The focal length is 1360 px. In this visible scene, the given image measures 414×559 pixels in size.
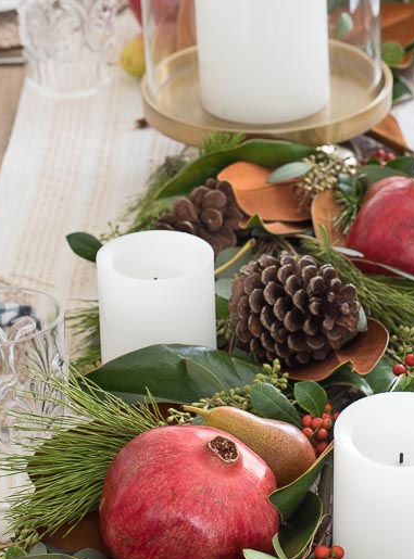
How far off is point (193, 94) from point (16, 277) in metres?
0.21

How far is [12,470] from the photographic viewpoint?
734 millimetres

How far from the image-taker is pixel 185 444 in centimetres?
66

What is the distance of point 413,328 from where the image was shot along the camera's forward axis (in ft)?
2.71

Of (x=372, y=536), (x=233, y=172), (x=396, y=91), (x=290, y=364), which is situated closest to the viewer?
(x=372, y=536)

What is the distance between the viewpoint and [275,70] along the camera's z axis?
1.03m

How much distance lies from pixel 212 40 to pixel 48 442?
43 cm

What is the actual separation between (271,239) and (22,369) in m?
0.24

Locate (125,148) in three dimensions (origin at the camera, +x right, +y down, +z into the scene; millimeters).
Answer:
(-75, -121, 1246)

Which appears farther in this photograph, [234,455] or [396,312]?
[396,312]

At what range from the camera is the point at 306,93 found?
105cm

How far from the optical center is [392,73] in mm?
1285

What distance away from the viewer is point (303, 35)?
40.5 inches

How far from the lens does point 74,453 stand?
0.71m

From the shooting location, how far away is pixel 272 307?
2.59 feet

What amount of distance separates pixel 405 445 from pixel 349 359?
142mm

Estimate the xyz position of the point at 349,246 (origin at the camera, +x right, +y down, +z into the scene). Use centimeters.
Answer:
(10, -2, 91)

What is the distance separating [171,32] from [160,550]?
23.7 inches

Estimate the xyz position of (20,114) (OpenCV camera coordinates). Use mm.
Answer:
(-179, -158, 1303)

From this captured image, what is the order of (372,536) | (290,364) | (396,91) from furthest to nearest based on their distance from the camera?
(396,91), (290,364), (372,536)

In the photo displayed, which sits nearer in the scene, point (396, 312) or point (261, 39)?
point (396, 312)

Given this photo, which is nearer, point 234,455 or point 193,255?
point 234,455

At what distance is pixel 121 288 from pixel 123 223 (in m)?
0.32
